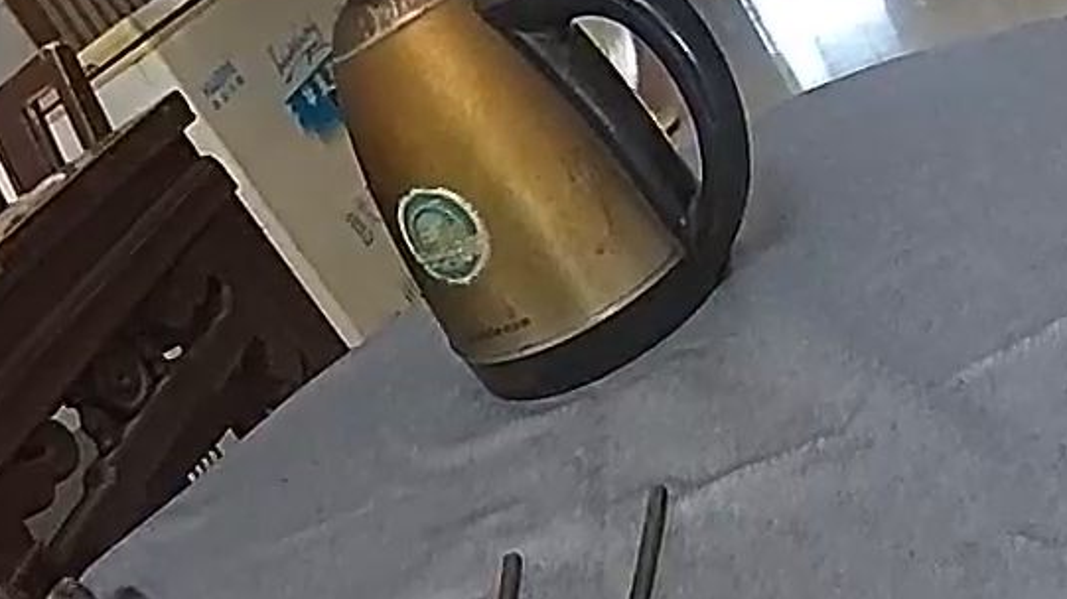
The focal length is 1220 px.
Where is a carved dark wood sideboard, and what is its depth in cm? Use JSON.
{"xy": [123, 318], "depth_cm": 92.8}
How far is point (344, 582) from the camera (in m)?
0.563
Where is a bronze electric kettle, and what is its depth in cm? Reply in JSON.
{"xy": [561, 237], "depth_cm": 56.4}
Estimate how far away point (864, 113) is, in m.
0.668
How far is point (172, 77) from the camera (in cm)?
180.6
